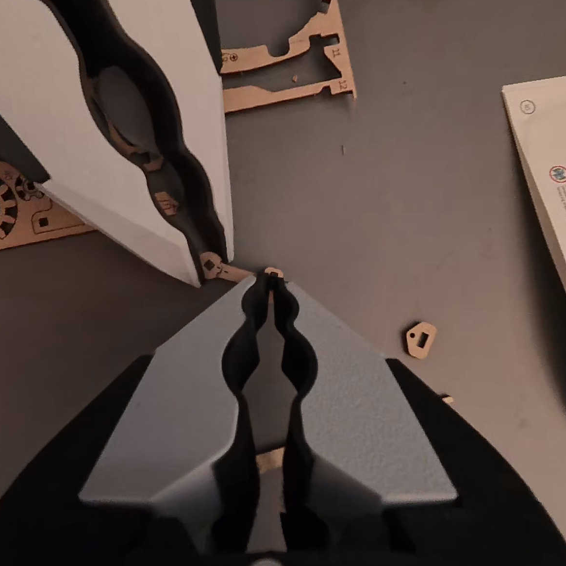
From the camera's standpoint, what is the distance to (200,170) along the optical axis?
0.13m

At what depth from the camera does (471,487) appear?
6.4 cm

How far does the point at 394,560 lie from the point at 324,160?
0.494ft

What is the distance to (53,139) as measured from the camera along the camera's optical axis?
10.0 centimetres

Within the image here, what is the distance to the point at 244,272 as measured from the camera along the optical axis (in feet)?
0.53

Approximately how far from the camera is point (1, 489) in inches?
5.72

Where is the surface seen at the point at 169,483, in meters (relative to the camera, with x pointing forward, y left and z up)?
(0.063, 0.019, -0.034)

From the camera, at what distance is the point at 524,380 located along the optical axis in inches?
6.27

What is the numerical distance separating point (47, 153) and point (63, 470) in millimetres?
77

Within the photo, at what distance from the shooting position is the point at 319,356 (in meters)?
0.09

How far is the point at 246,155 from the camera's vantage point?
171 mm

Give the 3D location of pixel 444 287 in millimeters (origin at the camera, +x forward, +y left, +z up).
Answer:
(165, -67, -3)

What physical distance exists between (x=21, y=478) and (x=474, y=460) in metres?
0.08
